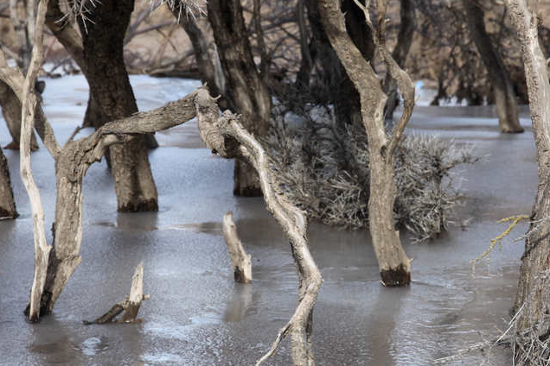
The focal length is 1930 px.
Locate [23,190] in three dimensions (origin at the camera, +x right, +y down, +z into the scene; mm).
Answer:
(-2966, 87, 22925)

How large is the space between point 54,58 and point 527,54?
4409cm

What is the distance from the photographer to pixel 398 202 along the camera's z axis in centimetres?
1807

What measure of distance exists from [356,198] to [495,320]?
6.02 meters

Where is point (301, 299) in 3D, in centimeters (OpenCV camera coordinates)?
(12, 51, 852)

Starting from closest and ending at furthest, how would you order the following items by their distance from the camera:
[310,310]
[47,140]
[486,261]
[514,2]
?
[310,310] → [514,2] → [47,140] → [486,261]

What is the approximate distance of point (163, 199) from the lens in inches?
862

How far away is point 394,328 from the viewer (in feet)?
41.8

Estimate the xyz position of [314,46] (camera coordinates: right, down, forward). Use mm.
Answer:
(469, -1633, 23041)

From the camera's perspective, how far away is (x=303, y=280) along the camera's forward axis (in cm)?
869

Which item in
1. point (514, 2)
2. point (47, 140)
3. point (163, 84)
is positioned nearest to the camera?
point (514, 2)

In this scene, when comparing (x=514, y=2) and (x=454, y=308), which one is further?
(x=454, y=308)

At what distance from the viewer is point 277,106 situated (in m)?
21.7

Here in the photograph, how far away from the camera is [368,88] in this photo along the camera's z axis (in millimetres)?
13518

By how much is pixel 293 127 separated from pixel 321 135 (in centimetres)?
56

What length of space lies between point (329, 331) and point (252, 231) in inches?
241

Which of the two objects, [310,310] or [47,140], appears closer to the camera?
[310,310]

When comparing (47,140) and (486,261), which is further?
(486,261)

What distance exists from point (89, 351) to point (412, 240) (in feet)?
20.4

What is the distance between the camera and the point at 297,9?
77.2 ft

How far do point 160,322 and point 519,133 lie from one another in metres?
19.5

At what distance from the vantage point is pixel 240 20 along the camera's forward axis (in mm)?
19450

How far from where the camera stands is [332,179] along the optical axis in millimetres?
19023
